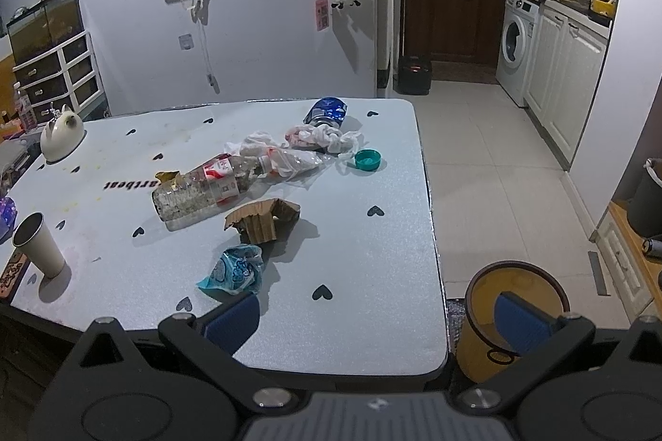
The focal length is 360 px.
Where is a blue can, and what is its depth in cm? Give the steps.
Location: (324, 112)
Edge pixels: (310, 108), (345, 117)
Size in the image = √((345 − 310)² + (117 − 108)²) = 36 px
Actual size ≈ 7.9 cm
Depth = focal length × actual size ÷ size in the image = 360 × 7.9 ÷ 36 = 79.0 cm
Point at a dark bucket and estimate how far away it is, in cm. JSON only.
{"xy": [661, 198], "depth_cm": 105.8}
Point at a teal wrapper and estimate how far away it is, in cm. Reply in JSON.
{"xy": [235, 269], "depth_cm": 43.0}
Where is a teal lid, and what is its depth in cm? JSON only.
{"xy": [368, 159], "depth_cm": 67.8}
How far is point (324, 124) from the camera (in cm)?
69.8
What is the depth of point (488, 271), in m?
0.802
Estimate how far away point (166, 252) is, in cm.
51.2
